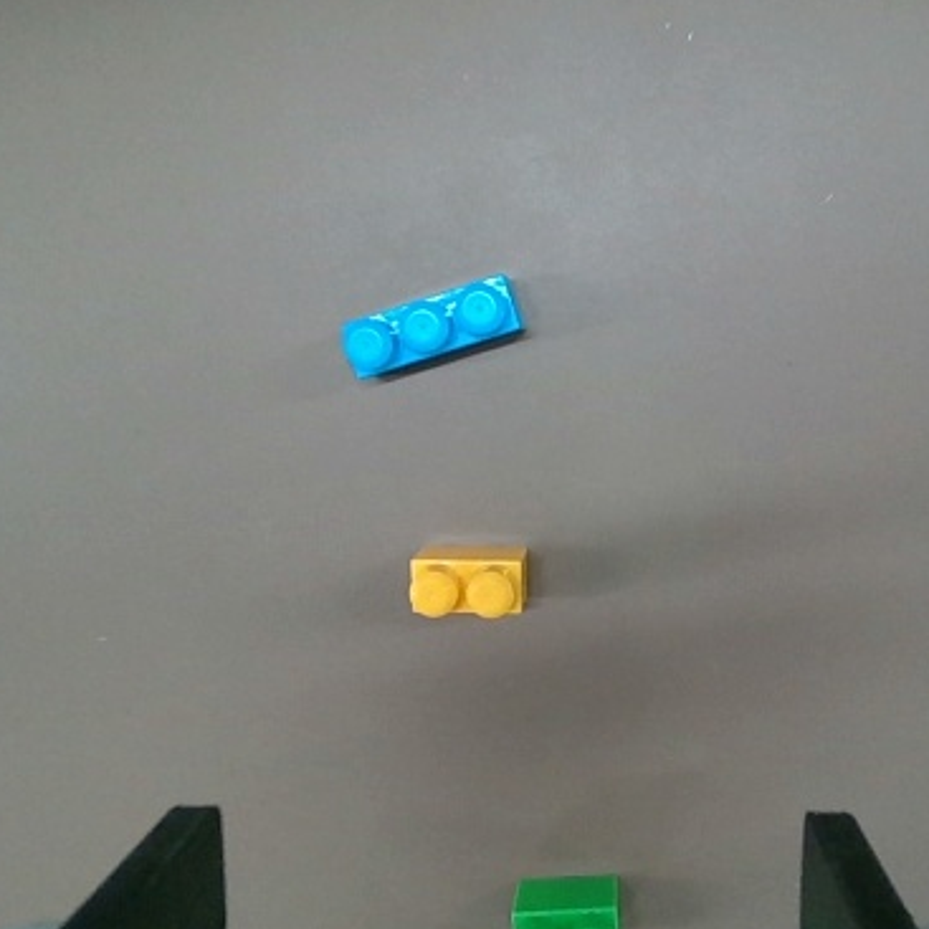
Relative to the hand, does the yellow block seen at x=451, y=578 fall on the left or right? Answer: Left.
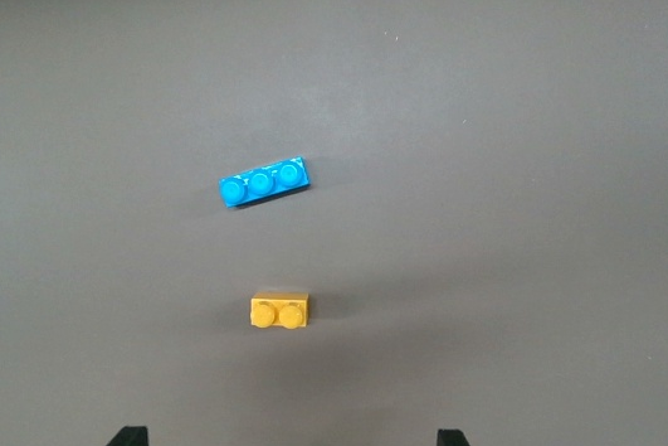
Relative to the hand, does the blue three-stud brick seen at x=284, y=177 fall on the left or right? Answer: Left.
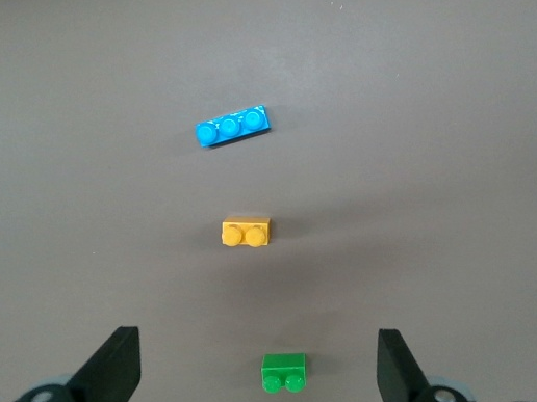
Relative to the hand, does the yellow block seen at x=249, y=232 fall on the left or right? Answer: Left.
